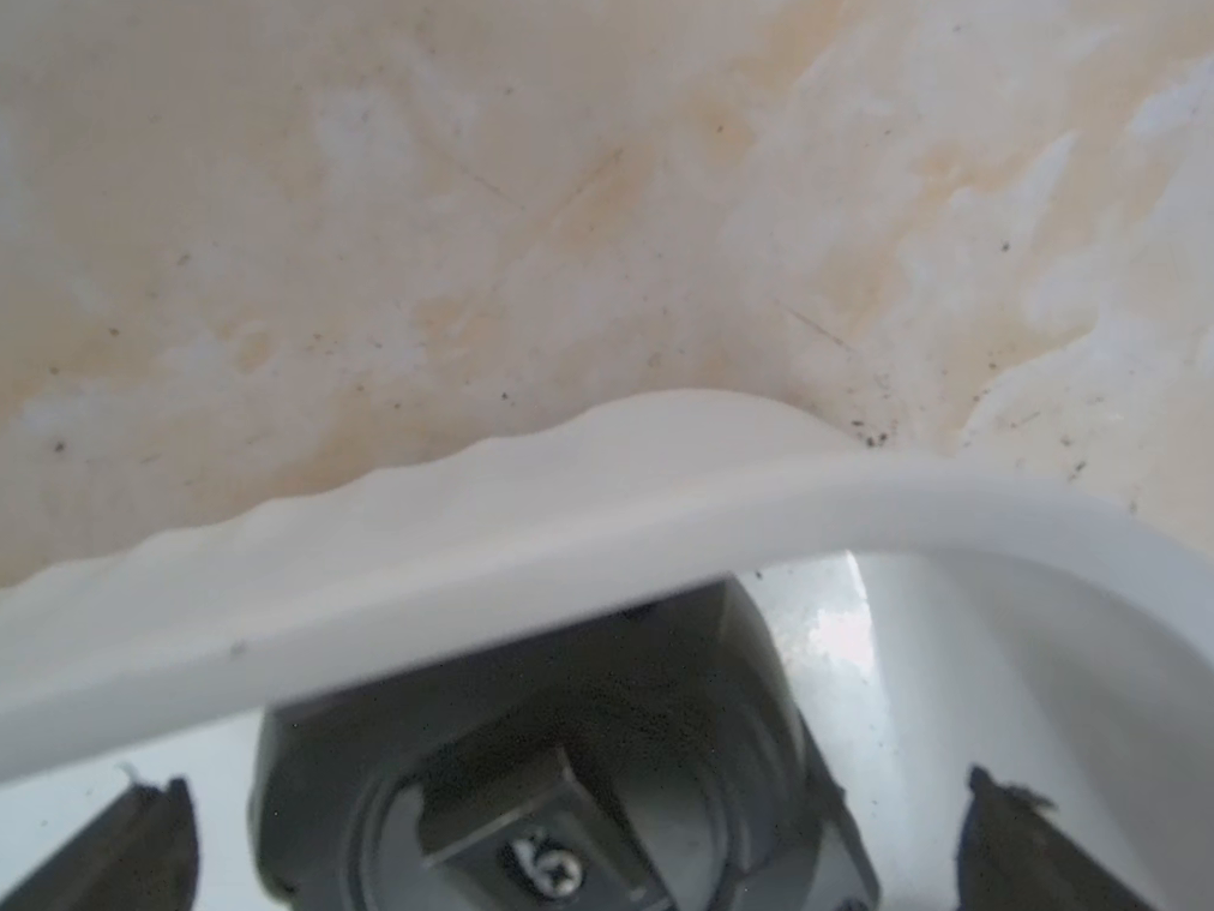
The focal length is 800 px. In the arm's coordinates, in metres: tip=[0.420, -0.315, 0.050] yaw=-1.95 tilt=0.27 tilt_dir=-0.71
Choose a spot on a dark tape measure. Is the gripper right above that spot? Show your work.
Dark tape measure: pixel (560, 863)
Going straight down, the gripper lands at: (543, 811)
Error right in the image ≈ 0.001 m
Error up in the image ≈ 0.003 m
Image right, in the arm's axes = (cos(yaw), sin(yaw)) = (cos(-1.95), sin(-1.95)) = (-0.370, -0.929)
Image up, in the arm's axes = (-sin(yaw), cos(yaw)) = (0.929, -0.370)
Move = error right × image right + error up × image up = 0.001 × (-0.370, -0.929) + 0.003 × (0.929, -0.370) = (0.002, -0.002) m
Target = tip + move = (0.420, -0.315) + (0.002, -0.002) = (0.422, -0.317) m
Length of the move = √(0.002² + (-0.002)²) = 0.003 m
Lined up (within 0.02 m)? 0.003 < 0.02, so yes
